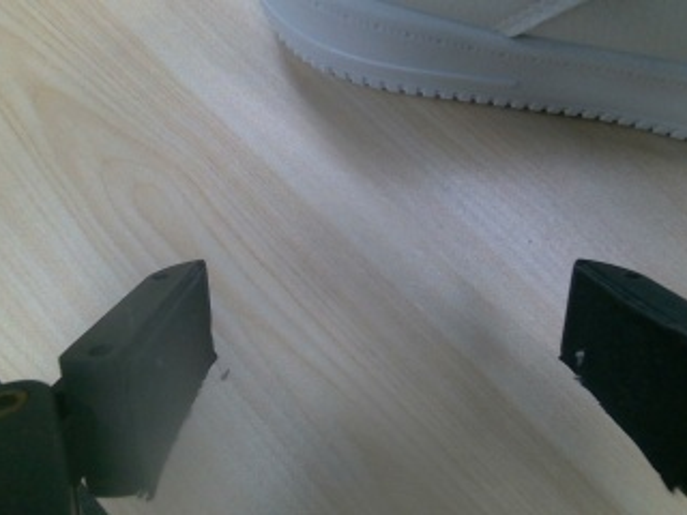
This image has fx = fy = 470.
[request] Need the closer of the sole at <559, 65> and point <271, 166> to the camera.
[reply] the sole at <559, 65>
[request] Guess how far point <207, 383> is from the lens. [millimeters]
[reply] 140 mm
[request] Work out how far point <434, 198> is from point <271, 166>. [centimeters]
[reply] 5.1 cm
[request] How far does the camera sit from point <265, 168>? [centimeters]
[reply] 14.5 cm
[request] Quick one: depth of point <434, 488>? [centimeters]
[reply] 13.1 cm
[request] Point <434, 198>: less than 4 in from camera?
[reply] no
